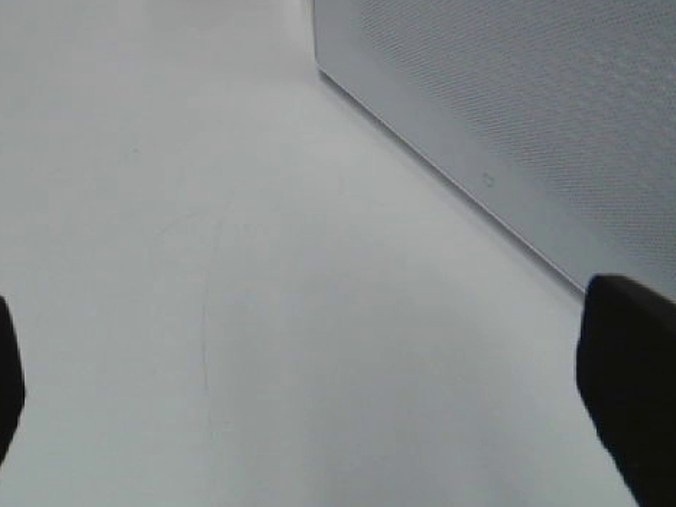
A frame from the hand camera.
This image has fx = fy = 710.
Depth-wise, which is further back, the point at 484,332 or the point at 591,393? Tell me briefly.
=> The point at 484,332 sits farther back.
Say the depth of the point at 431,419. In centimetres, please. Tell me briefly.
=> Its depth is about 31.8 centimeters.
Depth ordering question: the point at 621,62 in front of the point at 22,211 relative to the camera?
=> Yes
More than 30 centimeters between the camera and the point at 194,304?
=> Yes
